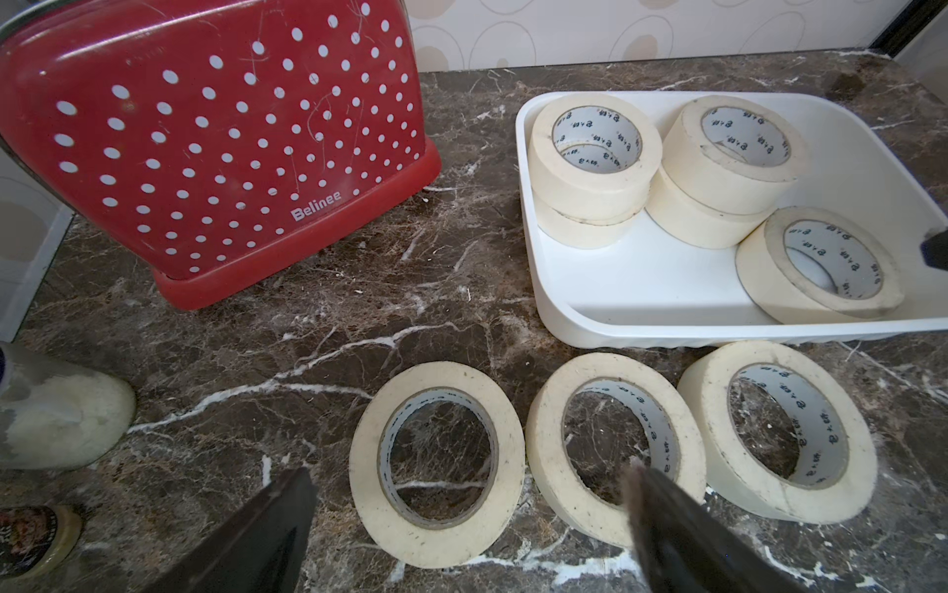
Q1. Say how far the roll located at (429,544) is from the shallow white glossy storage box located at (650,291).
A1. 27.2 cm.

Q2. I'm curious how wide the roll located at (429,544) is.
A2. 11.3 cm.

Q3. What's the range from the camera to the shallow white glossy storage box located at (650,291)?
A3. 32.0 cm.

